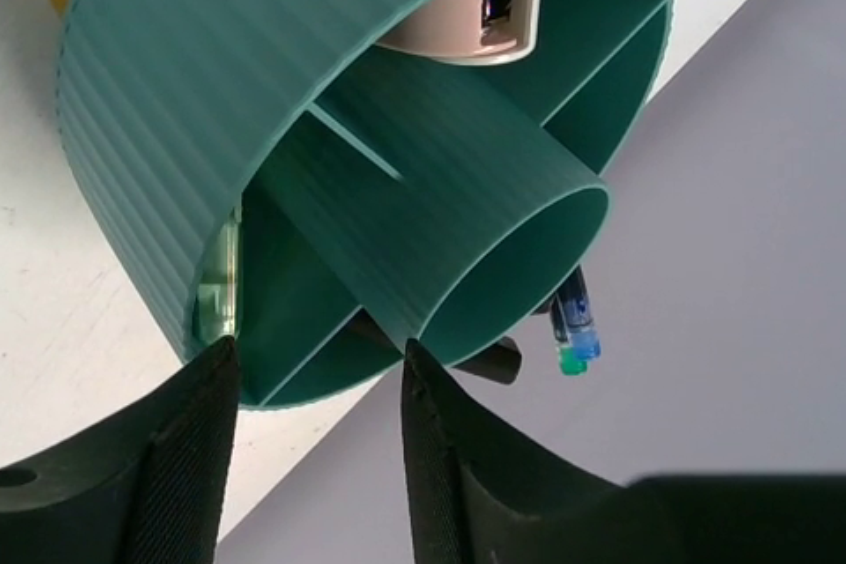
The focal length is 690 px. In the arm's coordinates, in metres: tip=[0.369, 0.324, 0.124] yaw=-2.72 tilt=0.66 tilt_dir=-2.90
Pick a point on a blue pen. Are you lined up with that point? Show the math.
Blue pen: pixel (577, 298)
Going straight down, the gripper lands at: (96, 75)
Gap right in the image ≈ 0.092 m
Gap up in the image ≈ -0.056 m
Image right, in the arm's axes = (cos(yaw), sin(yaw)) = (cos(-2.72), sin(-2.72)) = (-0.912, -0.409)
Image up, in the arm's axes = (-sin(yaw), cos(yaw)) = (0.409, -0.912)
Move = gap right × image right + gap up × image up = 0.092 × (-0.912, -0.409) + (-0.056) × (0.409, -0.912) = (-0.107, 0.013) m
Target = tip + move = (0.369, 0.324) + (-0.107, 0.013) = (0.262, 0.337) m
Distance to move = √((-0.107)² + 0.013²) = 0.108 m
Lined up (within 0.02 m)? 0.108 ≥ 0.02, so no
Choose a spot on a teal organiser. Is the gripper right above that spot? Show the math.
Teal organiser: pixel (427, 192)
Going straight down, the gripper lands at: (96, 75)
Gap right in the image ≈ 0.035 m
Gap up in the image ≈ 0.022 m, after correcting for the viewing angle (in raw pixels, the point is below the landing spot)
Image right, in the arm's axes = (cos(yaw), sin(yaw)) = (cos(-2.72), sin(-2.72)) = (-0.912, -0.409)
Image up, in the arm's axes = (-sin(yaw), cos(yaw)) = (0.409, -0.912)
Move = gap right × image right + gap up × image up = 0.035 × (-0.912, -0.409) + 0.022 × (0.409, -0.912) = (-0.023, -0.034) m
Target = tip + move = (0.369, 0.324) + (-0.023, -0.034) = (0.346, 0.290) m
Distance to move = √((-0.023)² + (-0.034)²) = 0.041 m
Lined up (within 0.02 m)? 0.041 ≥ 0.02, so no
